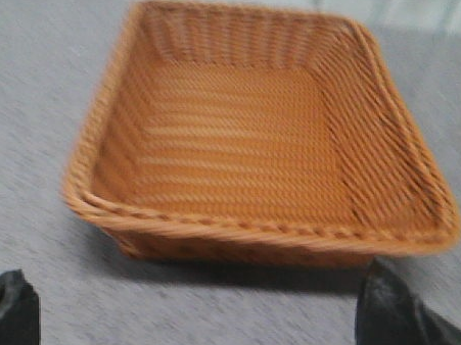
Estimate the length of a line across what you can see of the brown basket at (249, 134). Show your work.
Physical size ≈ 24.0 cm
Edges: (83, 126), (423, 141)
Size in pixels = √((423 − 83)² + (141 − 126)²) = 340 px
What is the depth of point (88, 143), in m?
0.320
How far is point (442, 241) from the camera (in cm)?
29.2
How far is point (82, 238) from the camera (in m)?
0.345
